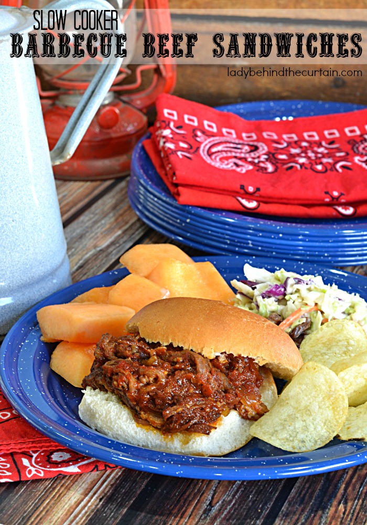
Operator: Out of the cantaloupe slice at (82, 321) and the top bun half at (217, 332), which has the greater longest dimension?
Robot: the top bun half
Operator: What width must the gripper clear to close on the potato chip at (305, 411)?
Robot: about 53 mm
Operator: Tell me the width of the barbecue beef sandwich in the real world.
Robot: about 135 mm
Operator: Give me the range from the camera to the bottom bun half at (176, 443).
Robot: about 551 mm
